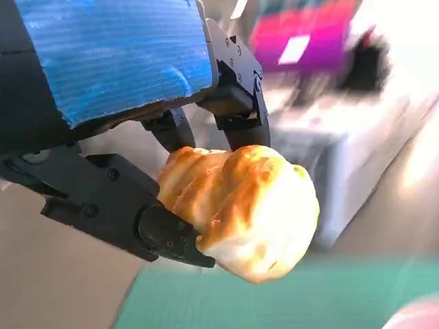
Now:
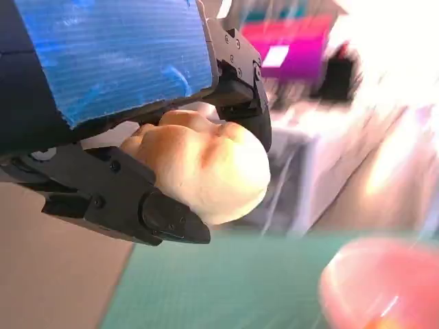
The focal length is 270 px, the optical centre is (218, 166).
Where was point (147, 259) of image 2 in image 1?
[151, 297]
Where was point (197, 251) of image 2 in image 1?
[209, 283]
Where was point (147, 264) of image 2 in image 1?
[150, 304]
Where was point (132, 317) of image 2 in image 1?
out of view
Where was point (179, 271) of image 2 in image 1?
[187, 312]
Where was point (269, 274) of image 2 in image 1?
[296, 315]
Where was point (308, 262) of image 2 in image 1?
[346, 297]
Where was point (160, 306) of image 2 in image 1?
out of view
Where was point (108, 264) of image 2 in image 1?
[106, 305]
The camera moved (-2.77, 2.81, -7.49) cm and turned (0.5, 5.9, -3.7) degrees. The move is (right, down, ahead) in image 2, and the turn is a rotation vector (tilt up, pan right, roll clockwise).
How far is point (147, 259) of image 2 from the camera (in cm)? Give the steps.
Match in image 1: (151, 297)
Lens distortion: small
Corrected for the turn = (151, 297) rotated by (-0.5, -5.9, 3.7) degrees = (111, 299)
Disparity in y = 299 - 259 = 40 px
Pixels from centre = 299 - 166 = 133 px
Depth = (focal length * move down - pixels from centre * move ahead) / disparity = (270 * 2.81 - 133 * (-7.49)) / 40 = (758.7 - (-996.17)) / 40 = 1754.87 / 40 = 43.9 cm
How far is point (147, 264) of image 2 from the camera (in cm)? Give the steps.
Match in image 1: (150, 304)
Lens distortion: small
Corrected for the turn = (150, 304) rotated by (-0.5, -5.9, 3.7) degrees = (110, 306)
Disparity in y = 306 - 264 = 42 px
Pixels from centre = 306 - 166 = 140 px
Depth = (focal length * move down - pixels from centre * move ahead) / disparity = (270 * 2.81 - 140 * (-7.49)) / 42 = (758.7 - (-1048.6)) / 42 = 1807.3 / 42 = 43.0 cm
